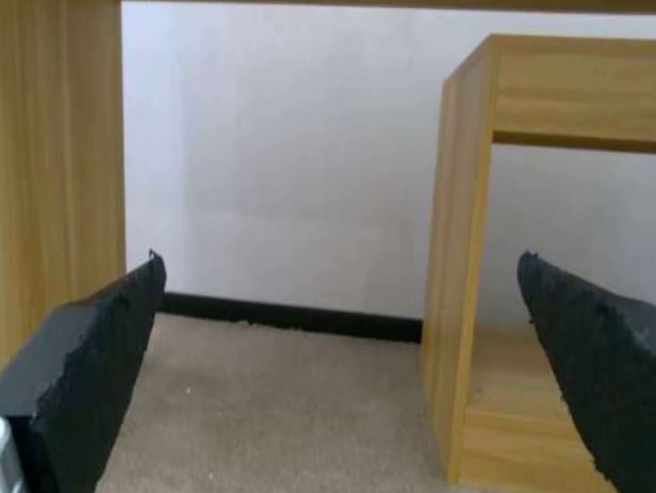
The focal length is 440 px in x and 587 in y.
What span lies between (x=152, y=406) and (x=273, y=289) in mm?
437

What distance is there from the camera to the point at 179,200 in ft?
3.73

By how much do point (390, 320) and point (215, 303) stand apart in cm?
46.1

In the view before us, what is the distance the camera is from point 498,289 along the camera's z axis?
108.3 centimetres

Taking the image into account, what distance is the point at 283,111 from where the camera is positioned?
3.592 ft

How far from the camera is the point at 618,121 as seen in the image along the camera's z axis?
0.57 m

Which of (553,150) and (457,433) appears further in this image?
(553,150)

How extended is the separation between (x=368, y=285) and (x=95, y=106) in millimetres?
680

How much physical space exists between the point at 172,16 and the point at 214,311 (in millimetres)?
577

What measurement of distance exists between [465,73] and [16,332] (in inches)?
29.31

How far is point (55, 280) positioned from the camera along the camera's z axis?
0.67 metres

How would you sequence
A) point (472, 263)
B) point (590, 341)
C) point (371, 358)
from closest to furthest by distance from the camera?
point (590, 341)
point (472, 263)
point (371, 358)

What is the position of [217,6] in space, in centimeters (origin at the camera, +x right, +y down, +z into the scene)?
(-27.6, -44.8, 108.2)

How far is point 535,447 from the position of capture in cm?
62.2

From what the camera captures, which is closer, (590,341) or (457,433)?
(590,341)

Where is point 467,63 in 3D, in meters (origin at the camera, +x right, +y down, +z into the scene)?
(0.222, -0.218, 0.705)

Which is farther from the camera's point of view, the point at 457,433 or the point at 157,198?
the point at 157,198

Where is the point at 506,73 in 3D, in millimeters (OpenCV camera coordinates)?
(234, -170, 583)

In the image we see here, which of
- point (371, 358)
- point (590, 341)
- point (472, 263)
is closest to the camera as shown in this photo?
point (590, 341)

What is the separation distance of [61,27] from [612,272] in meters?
1.21

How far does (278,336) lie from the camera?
1.07 metres

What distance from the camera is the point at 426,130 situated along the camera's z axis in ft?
3.51

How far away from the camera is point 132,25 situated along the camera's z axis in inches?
43.57
